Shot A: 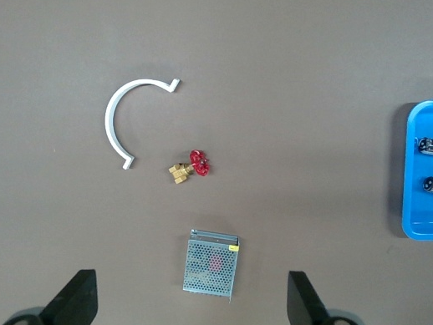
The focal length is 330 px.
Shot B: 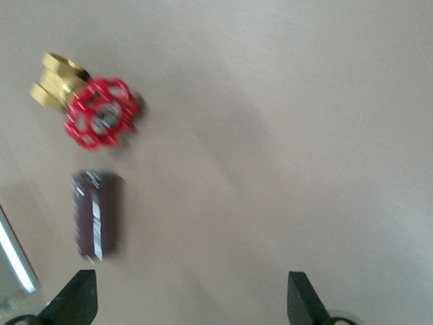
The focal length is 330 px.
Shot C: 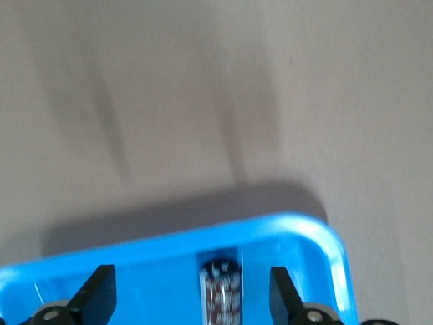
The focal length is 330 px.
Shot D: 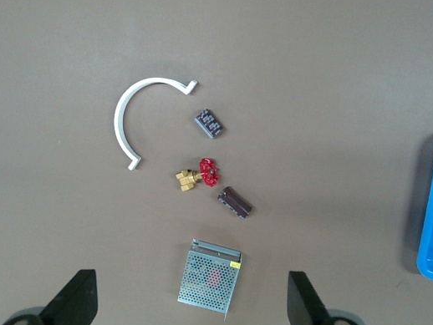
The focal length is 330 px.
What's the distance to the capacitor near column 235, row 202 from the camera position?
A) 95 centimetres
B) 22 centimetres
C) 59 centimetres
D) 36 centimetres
C
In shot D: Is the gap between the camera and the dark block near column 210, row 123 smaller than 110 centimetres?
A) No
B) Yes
B
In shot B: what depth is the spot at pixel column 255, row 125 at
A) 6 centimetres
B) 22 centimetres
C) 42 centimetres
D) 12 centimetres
B
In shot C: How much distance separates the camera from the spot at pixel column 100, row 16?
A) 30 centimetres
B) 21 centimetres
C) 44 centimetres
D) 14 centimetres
B
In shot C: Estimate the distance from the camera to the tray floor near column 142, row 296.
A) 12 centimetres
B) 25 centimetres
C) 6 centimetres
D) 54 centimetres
B
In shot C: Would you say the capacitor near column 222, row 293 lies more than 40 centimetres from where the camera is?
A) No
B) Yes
A
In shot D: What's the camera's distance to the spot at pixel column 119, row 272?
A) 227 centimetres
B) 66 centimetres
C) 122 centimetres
B
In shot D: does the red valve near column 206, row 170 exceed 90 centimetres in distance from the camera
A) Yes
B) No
B
